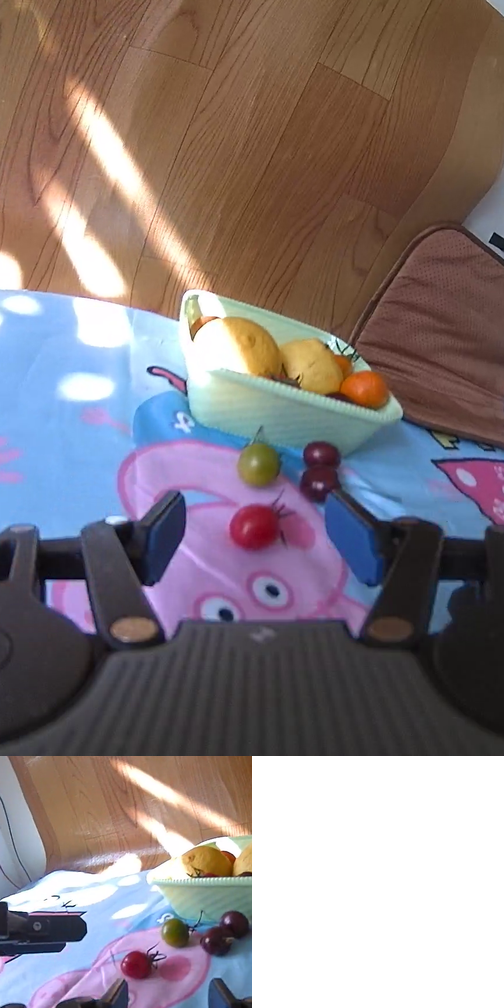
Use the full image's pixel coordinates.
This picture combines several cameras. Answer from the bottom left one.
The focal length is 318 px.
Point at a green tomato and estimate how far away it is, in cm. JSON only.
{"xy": [175, 932], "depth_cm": 29.2}
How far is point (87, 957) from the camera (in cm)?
33.1
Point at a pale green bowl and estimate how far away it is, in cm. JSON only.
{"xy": [242, 897], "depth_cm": 28.1}
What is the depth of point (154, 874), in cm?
35.9
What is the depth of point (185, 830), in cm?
55.3
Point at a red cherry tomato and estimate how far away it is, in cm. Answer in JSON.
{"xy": [136, 965], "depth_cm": 26.5}
